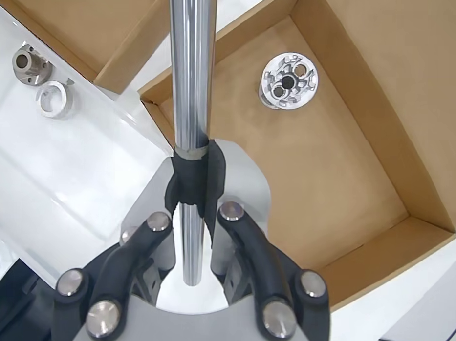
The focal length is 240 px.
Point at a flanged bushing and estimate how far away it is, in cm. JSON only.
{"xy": [30, 66], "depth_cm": 29.4}
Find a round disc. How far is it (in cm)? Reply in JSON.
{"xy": [289, 82], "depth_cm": 24.1}
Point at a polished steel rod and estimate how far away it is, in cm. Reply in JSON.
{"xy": [188, 36], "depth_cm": 8.2}
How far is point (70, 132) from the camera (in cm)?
31.8
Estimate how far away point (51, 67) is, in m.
0.312
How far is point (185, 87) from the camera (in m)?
0.094
